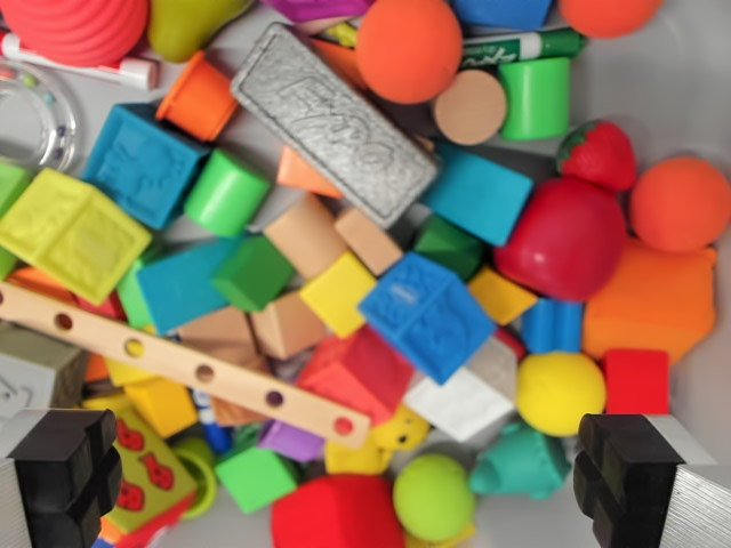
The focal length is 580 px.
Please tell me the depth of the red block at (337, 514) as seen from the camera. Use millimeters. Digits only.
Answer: 410
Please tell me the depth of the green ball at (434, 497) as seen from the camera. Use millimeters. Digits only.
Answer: 420
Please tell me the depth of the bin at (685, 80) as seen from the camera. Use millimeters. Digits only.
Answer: 381
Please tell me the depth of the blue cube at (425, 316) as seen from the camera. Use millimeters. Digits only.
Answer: 338
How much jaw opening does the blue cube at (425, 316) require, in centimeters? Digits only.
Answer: 7.5
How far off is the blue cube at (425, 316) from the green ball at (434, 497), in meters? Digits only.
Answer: 0.159
